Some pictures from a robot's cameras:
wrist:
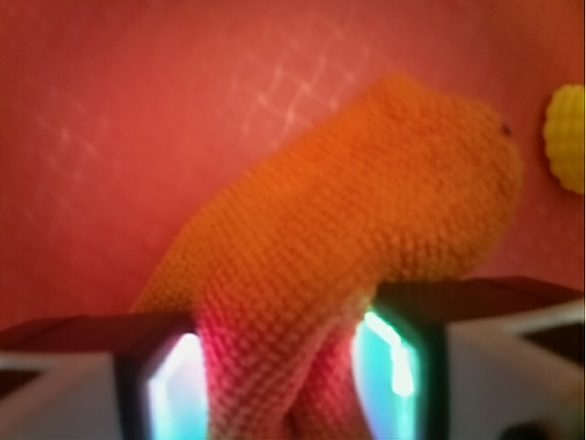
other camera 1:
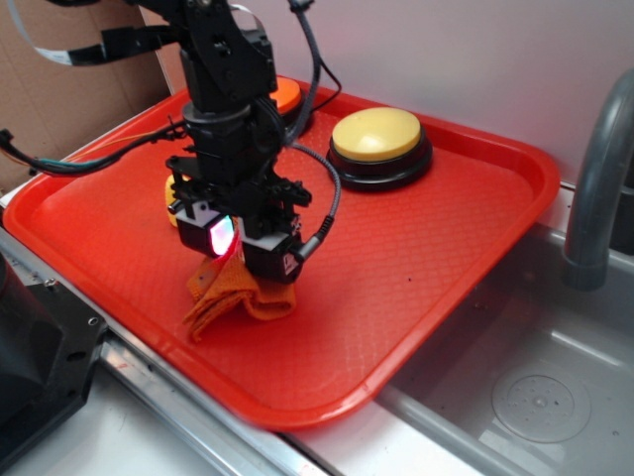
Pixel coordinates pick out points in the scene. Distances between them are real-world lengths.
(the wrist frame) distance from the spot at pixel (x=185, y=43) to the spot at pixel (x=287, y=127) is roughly 0.04 m
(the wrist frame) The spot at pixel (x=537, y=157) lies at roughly 0.09 m from the camera.
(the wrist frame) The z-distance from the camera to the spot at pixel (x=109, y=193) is 0.09 m.
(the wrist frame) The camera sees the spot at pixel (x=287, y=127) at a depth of 0.09 m.
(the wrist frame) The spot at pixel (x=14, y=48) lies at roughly 0.08 m from the camera.
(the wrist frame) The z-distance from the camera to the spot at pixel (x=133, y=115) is 0.08 m.
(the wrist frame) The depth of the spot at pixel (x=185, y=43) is 0.08 m.
